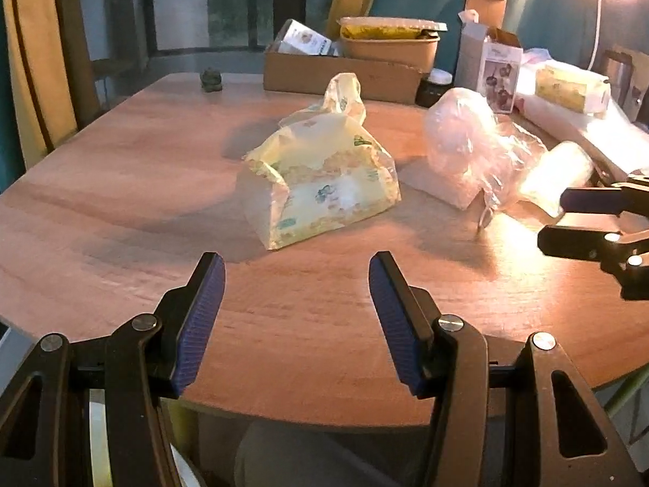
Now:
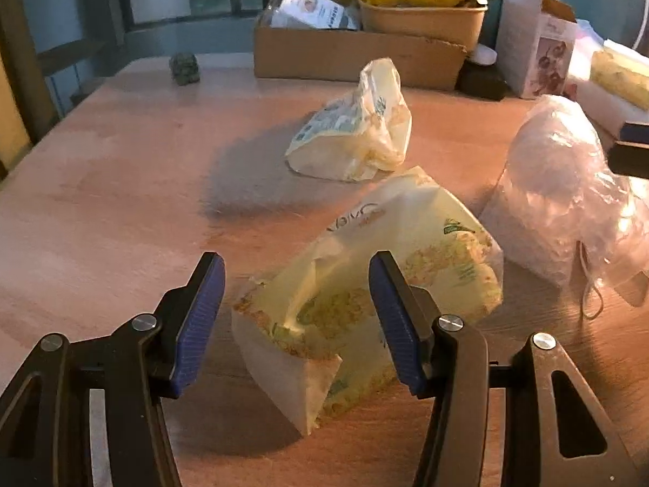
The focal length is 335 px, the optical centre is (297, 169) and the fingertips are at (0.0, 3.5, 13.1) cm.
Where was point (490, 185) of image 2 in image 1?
[420, 155]
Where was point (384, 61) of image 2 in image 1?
[349, 74]
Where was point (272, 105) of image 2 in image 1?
[275, 108]
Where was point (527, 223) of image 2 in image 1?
[438, 172]
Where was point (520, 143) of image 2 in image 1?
[432, 118]
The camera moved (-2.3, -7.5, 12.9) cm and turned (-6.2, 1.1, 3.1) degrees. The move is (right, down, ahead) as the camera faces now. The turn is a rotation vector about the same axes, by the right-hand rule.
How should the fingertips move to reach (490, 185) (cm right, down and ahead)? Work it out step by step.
In image 1: (420, 155)
Lens distortion: too large to triangulate
Depth by eye ~ 24.0 cm
Right of the camera ~ 15.8 cm
Down from the camera ~ 1.3 cm
Offset = (right, down, depth) - fingertips = (15.8, 1.3, 24.0) - (0.0, 3.5, 13.1) = (15.8, -2.2, 10.9) cm
Between the fingers? no
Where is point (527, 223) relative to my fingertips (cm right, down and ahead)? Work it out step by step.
In image 1: (438, 172)
Lens distortion: too large to triangulate
Depth by eye ~ 18.0 cm
Right of the camera ~ 15.2 cm
Down from the camera ~ 3.5 cm
Offset = (right, down, depth) - fingertips = (15.2, 3.5, 18.0) - (0.0, 3.5, 13.1) = (15.2, 0.0, 4.9) cm
Between the fingers? no
